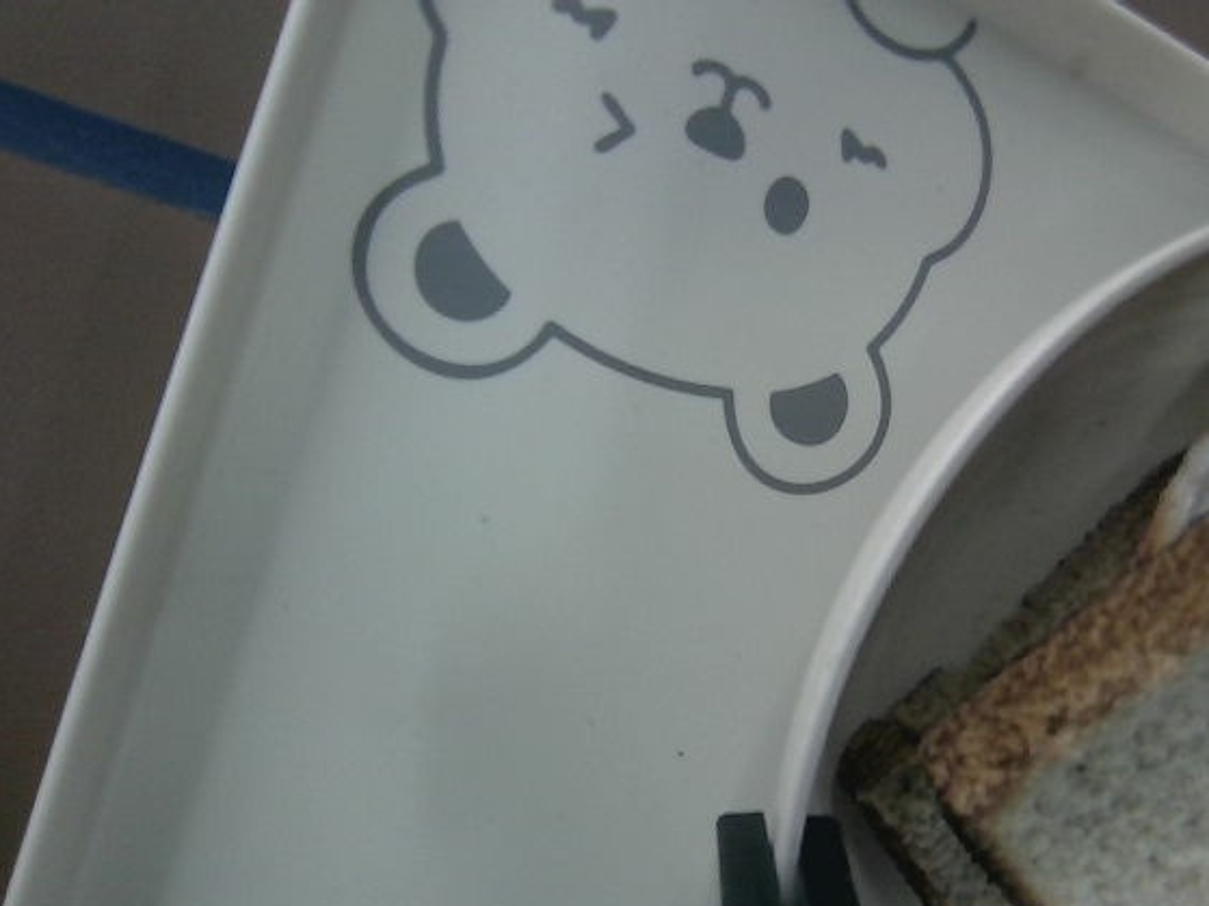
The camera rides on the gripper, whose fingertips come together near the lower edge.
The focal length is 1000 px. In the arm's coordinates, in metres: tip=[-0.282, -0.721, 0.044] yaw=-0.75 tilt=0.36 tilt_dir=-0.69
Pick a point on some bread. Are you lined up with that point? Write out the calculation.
Bread: at (1158, 779)
Going straight down, the gripper lands at: (680, 789)
Gap right in the picture ≈ 0.059 m
Gap up in the picture ≈ 0.014 m
Picture right, in the arm's axes = (cos(yaw), sin(yaw)) = (cos(-0.75), sin(-0.75)) = (0.732, -0.682)
Picture up, in the arm's axes = (-sin(yaw), cos(yaw)) = (0.682, 0.732)
Move = gap right · picture right + gap up · picture up = 0.059 · (0.732, -0.682) + 0.014 · (0.682, 0.732) = (0.053, -0.030) m
Goal = tip + move = (-0.282, -0.721) + (0.053, -0.030) = (-0.229, -0.751) m
Distance to move = √(0.053² + (-0.030)²) = 0.061 m
Lined up (within 0.02 m)? 0.061 ≥ 0.02, so no
